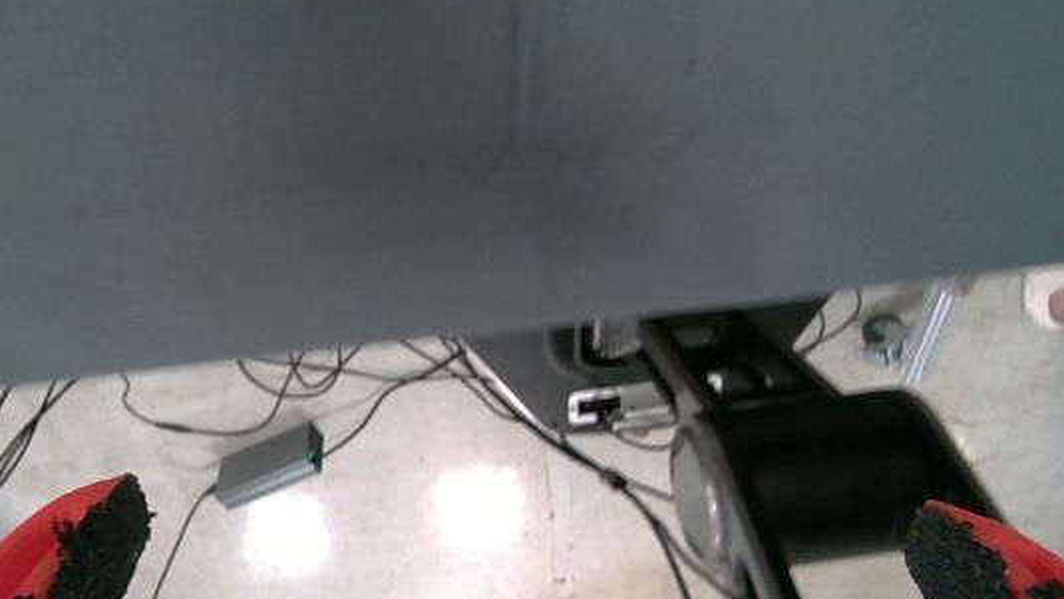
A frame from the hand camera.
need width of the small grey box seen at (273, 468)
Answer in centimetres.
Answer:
Approximately 9.8 centimetres.
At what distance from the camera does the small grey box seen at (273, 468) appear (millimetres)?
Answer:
Approximately 1362 millimetres.
